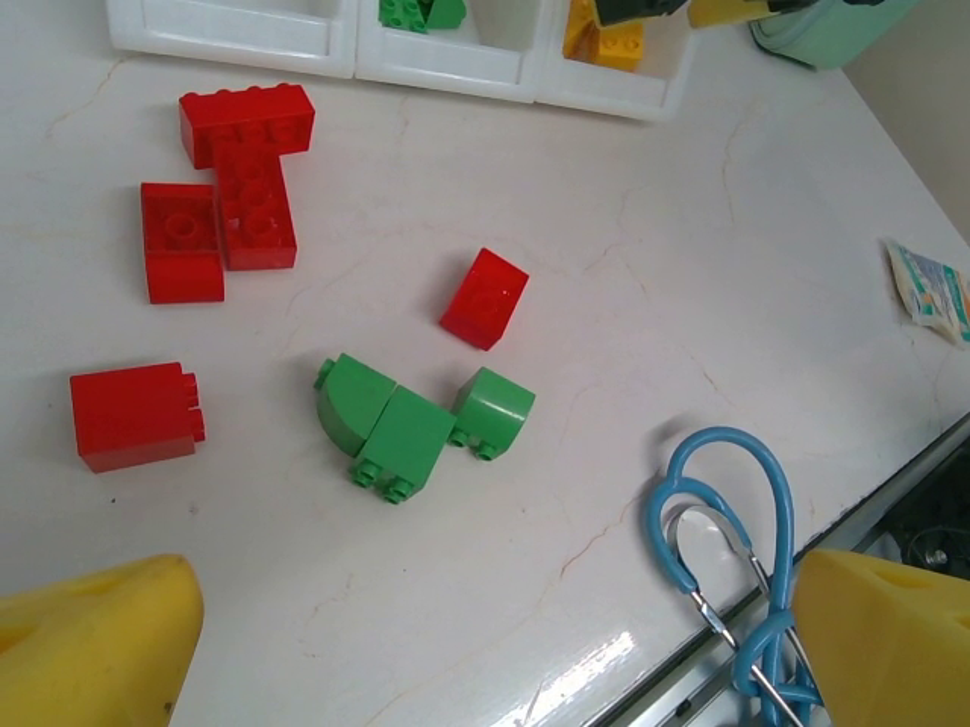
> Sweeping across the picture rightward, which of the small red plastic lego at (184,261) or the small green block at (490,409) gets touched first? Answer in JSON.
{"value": "the small red plastic lego"}
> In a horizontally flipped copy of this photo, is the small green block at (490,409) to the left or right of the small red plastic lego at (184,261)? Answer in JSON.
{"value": "left"}
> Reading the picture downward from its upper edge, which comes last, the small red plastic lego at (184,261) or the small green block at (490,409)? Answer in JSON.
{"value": "the small green block"}
